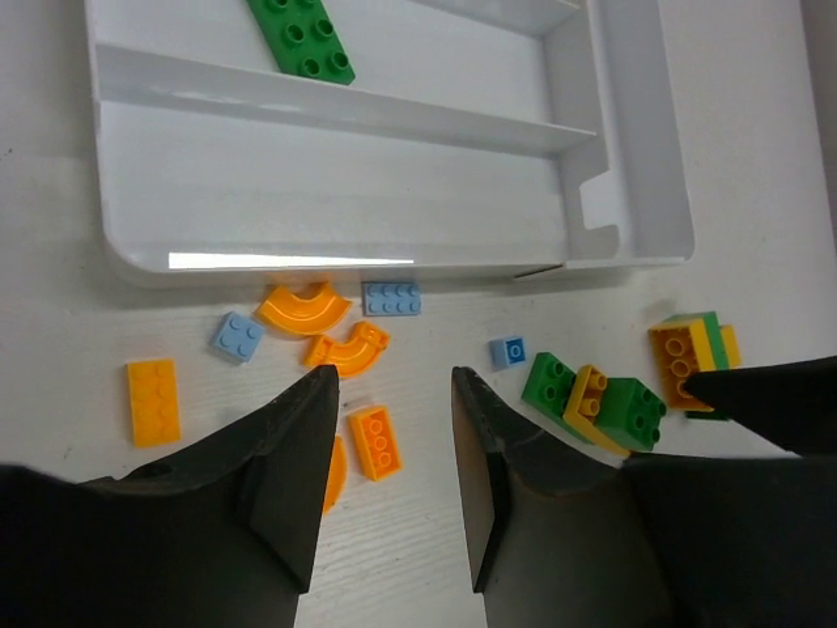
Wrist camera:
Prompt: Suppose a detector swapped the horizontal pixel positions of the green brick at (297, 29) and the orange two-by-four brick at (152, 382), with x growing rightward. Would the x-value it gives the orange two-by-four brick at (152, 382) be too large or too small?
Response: too large

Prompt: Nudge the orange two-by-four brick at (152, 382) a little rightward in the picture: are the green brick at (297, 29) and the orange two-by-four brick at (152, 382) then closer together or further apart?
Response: closer together

